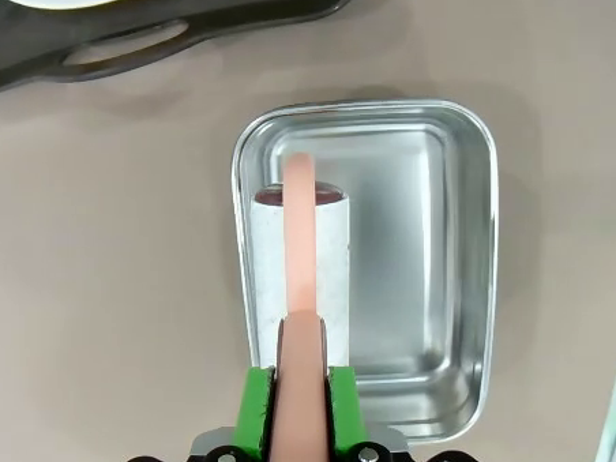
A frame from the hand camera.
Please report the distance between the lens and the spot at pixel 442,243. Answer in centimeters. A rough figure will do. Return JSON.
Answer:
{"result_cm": 29}
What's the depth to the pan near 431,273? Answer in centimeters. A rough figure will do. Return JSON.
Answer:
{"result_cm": 30}
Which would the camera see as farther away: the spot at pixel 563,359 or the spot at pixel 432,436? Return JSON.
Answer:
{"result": "spot at pixel 563,359"}
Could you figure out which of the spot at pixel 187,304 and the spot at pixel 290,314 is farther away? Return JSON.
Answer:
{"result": "spot at pixel 187,304"}
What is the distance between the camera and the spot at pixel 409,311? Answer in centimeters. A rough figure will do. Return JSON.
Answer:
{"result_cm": 30}
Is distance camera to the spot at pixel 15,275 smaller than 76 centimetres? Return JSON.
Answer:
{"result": true}
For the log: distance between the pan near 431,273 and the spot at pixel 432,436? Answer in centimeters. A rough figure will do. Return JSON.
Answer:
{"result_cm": 10}
